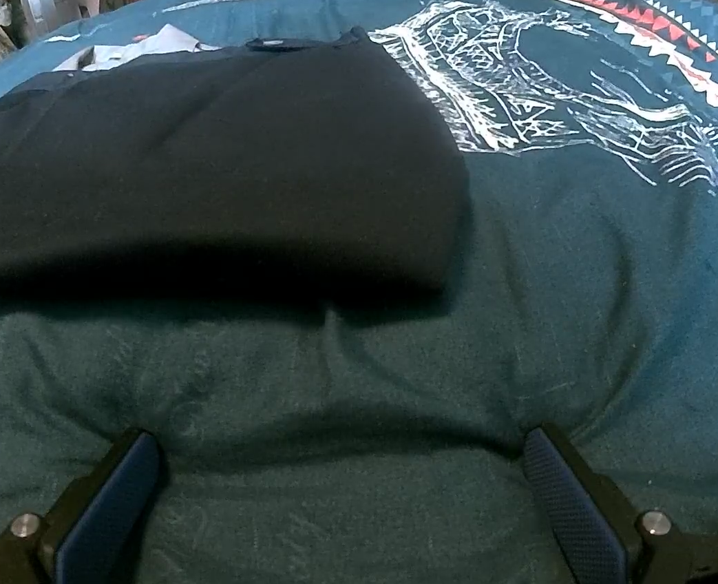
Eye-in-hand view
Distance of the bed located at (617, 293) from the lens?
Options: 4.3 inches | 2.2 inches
4.3 inches
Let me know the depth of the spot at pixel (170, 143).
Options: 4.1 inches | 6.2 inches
6.2 inches
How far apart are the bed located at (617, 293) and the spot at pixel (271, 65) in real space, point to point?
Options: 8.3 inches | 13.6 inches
8.3 inches
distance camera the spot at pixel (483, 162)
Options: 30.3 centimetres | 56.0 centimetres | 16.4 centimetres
16.4 centimetres
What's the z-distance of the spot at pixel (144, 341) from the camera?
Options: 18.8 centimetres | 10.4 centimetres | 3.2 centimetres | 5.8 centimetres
10.4 centimetres
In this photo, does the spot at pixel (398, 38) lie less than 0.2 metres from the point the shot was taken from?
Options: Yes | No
No
